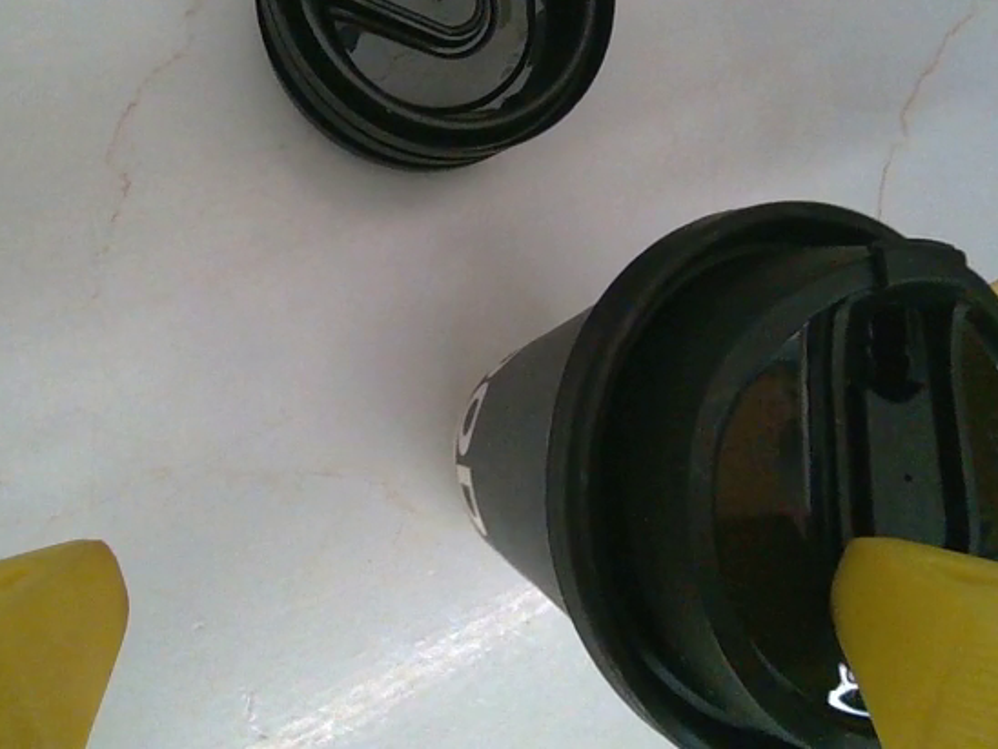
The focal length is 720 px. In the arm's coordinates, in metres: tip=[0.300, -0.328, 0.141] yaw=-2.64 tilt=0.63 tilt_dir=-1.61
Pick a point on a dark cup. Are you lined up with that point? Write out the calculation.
Dark cup: pixel (800, 379)
Going straight down, the gripper lands at: (332, 464)
Gap right in the image ≈ 0.040 m
Gap up in the image ≈ 0.026 m
Image right, in the arm's axes = (cos(yaw), sin(yaw)) = (cos(-2.64), sin(-2.64)) = (-0.877, -0.481)
Image up, in the arm's axes = (-sin(yaw), cos(yaw)) = (0.481, -0.877)
Move = gap right · image right + gap up · image up = 0.040 · (-0.877, -0.481) + 0.026 · (0.481, -0.877) = (-0.023, -0.042) m
Target = tip + move = (0.300, -0.328) + (-0.023, -0.042) = (0.277, -0.370) m
Length of the move = √((-0.023)² + (-0.042)²) = 0.048 m
Lined up (within 0.02 m)? 0.048 ≥ 0.02, so no
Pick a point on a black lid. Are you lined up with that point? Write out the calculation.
Black lid: pixel (436, 6)
Going straight down, the gripper lands at: (332, 464)
Gap right in the image ≈ 0.022 m
Gap up in the image ≈ 0.123 m
Image right, in the arm's axes = (cos(yaw), sin(yaw)) = (cos(-2.64), sin(-2.64)) = (-0.877, -0.481)
Image up, in the arm's axes = (-sin(yaw), cos(yaw)) = (0.481, -0.877)
Move = gap right · image right + gap up · image up = 0.022 · (-0.877, -0.481) + 0.123 · (0.481, -0.877) = (0.040, -0.118) m
Target = tip + move = (0.300, -0.328) + (0.040, -0.118) = (0.340, -0.446) m
Length of the move = √(0.040² + (-0.118)²) = 0.125 m
Lined up (within 0.02 m)? 0.125 ≥ 0.02, so no
